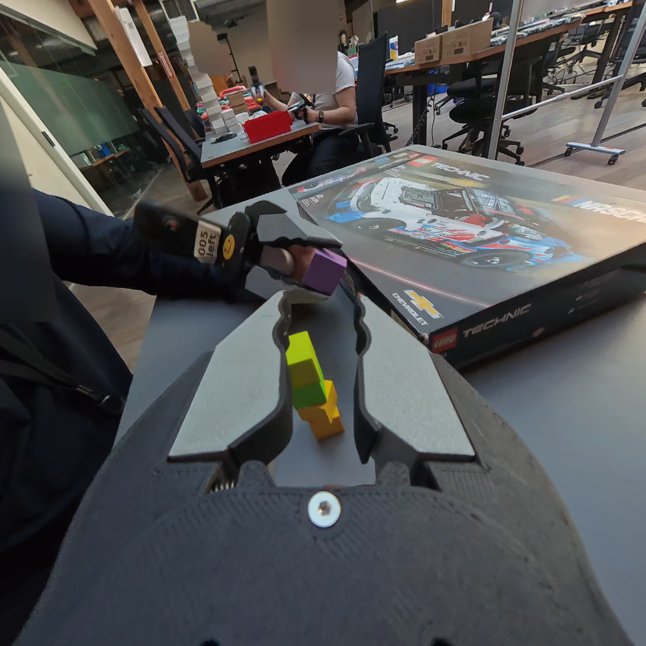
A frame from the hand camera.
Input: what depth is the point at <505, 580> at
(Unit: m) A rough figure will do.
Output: Close to 0.04 m.
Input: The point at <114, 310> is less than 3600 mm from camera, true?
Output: yes
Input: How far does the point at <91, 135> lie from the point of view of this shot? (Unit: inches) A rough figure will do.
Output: Depth: 167 in.
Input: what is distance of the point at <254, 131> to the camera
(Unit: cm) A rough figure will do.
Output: I'd estimate 165 cm.
